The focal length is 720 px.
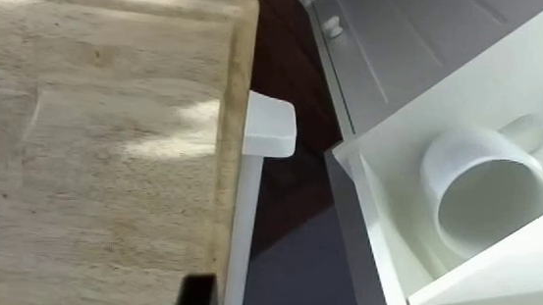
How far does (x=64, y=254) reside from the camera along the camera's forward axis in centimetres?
62.3

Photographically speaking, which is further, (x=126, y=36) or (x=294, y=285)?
(x=294, y=285)

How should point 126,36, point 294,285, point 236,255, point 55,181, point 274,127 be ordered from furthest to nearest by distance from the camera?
point 294,285 > point 236,255 > point 274,127 > point 55,181 > point 126,36

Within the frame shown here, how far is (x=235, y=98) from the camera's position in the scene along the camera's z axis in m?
0.574

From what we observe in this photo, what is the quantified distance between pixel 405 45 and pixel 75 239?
43.2cm

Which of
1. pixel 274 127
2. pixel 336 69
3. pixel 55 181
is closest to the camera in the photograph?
pixel 55 181

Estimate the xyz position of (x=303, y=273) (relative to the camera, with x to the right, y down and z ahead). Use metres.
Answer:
(0.079, 0.297, 1.746)

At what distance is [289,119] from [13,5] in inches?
10.71

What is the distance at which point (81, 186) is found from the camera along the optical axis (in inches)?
23.52

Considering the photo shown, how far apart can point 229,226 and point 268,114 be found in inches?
5.13

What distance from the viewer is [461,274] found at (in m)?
0.428

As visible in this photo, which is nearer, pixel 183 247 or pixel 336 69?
pixel 183 247

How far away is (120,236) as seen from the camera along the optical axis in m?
0.617

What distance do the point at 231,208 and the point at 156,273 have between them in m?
0.092

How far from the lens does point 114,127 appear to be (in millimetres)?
577

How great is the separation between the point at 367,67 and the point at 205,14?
0.338 metres

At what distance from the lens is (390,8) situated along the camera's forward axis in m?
0.999

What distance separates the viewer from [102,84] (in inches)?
22.17

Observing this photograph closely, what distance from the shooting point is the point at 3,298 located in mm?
638

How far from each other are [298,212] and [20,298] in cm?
113.0

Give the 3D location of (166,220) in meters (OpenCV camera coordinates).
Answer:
(-0.090, 0.058, 0.612)

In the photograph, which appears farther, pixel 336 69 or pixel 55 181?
pixel 336 69

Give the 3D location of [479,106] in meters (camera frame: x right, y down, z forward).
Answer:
(0.185, -0.040, 0.644)
